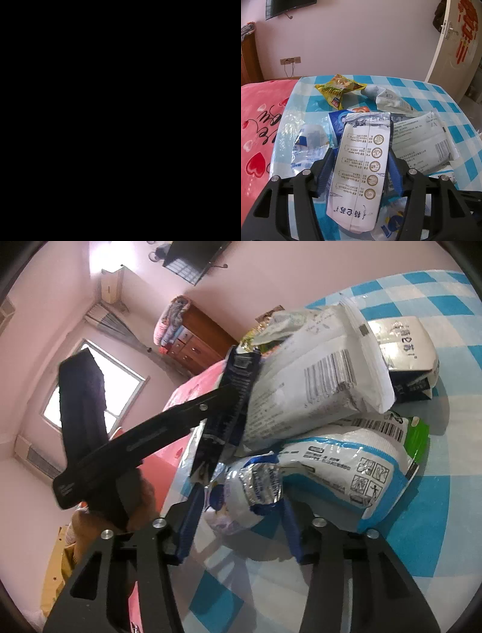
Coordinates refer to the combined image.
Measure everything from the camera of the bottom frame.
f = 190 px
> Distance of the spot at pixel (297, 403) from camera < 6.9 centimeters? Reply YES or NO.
NO
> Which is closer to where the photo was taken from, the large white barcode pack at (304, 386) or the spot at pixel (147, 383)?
the large white barcode pack at (304, 386)
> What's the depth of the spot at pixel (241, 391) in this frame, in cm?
14.7 centimeters
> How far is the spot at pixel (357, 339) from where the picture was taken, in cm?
8.0 centimeters
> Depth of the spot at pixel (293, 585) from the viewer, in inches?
3.3 inches
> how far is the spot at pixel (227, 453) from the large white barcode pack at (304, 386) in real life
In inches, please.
3.8 inches
